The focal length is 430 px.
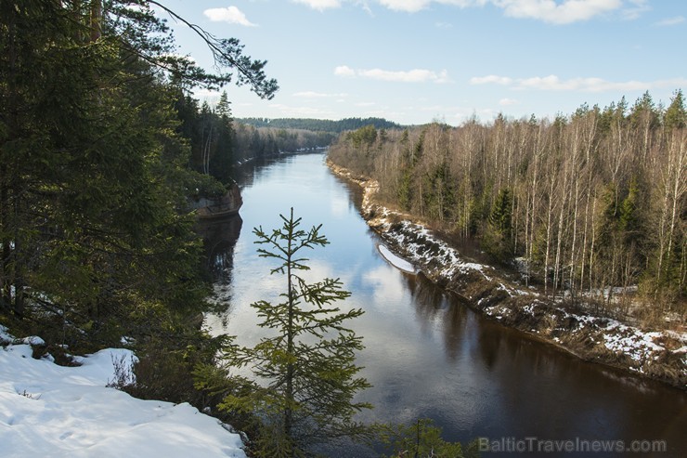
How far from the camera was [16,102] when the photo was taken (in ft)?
22.6

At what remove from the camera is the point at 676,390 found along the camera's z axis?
1780 cm

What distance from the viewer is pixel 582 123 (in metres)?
36.8

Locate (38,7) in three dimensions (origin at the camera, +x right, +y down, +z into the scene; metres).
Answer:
(-4.46, -3.23, 6.32)

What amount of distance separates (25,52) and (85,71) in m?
0.85

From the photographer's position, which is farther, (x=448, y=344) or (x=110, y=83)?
(x=448, y=344)

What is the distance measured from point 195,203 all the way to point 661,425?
37.4 meters

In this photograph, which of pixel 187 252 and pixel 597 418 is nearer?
pixel 187 252

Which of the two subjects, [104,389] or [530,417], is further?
[530,417]

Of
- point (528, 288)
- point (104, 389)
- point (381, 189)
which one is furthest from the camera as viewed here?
point (381, 189)

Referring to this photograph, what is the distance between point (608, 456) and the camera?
14.0 metres

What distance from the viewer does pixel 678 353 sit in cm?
1878

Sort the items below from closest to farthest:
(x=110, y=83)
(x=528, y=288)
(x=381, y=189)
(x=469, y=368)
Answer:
(x=110, y=83)
(x=469, y=368)
(x=528, y=288)
(x=381, y=189)

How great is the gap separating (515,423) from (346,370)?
450 inches

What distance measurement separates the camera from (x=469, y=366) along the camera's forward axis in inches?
757

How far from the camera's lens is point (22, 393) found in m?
5.94

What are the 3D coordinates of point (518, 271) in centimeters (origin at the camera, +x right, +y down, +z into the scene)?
(1225, 299, 3028)

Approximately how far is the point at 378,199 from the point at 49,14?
5135cm

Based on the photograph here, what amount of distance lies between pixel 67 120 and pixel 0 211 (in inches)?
69.0

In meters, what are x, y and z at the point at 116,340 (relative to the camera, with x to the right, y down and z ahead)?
(-4.65, 2.28, 8.87)

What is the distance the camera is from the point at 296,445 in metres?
7.24

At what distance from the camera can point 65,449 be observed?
4.96 m

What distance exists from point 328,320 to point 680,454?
48.6 feet
